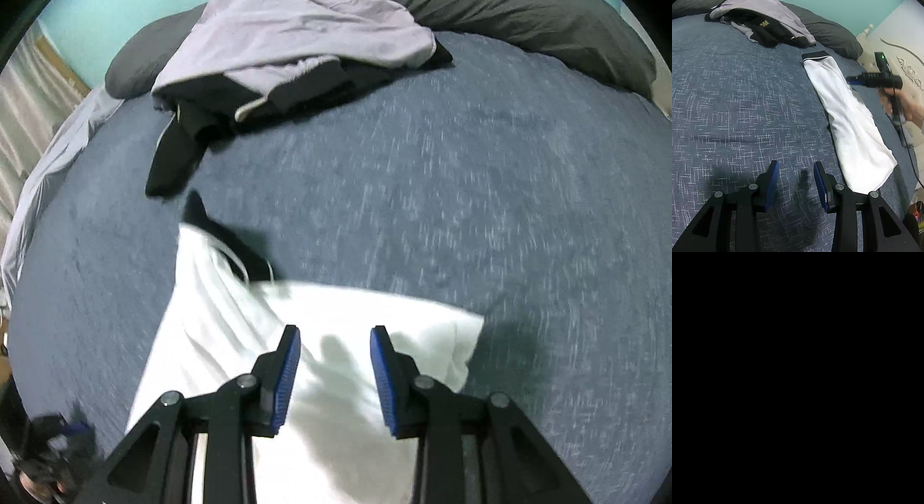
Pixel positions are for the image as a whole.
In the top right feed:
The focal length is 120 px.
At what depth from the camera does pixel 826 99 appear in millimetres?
238

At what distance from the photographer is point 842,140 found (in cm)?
19.7

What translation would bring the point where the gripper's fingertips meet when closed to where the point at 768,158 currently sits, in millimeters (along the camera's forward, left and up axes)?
(1, 30, 3)

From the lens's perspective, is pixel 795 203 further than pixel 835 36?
No

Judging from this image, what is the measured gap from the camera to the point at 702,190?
0.233ft

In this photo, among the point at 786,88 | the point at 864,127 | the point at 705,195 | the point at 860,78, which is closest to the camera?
the point at 705,195

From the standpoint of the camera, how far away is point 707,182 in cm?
7.9

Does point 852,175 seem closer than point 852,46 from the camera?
Yes

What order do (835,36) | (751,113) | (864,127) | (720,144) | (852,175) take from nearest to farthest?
(720,144)
(751,113)
(852,175)
(864,127)
(835,36)

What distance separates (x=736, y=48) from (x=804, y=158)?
273mm

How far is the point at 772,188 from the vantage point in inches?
3.28

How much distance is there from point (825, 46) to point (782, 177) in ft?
3.224

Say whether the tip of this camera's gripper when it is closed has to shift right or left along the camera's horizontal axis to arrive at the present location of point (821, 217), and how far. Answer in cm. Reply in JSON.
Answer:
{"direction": "right", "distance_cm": 3.3}

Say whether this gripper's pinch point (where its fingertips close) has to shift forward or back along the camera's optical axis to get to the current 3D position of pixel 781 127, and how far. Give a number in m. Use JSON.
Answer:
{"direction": "forward", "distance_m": 0.029}

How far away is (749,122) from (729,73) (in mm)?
97

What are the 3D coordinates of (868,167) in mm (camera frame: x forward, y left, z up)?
(199, -143, -82)

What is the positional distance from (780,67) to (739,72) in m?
0.103

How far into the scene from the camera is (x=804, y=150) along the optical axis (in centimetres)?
16.1

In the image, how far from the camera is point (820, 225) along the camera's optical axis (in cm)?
10.8

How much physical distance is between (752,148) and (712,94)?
0.295 ft

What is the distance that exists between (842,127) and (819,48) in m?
0.659

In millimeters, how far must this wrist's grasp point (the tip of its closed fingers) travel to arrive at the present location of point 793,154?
21

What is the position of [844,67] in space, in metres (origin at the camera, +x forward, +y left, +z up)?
(0.655, -0.294, 0.372)

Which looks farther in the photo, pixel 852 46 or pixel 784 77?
pixel 852 46

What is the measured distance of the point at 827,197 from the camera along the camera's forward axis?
66mm

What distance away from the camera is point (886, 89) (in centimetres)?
26.7

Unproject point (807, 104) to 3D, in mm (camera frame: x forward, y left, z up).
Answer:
(215, -18, 39)
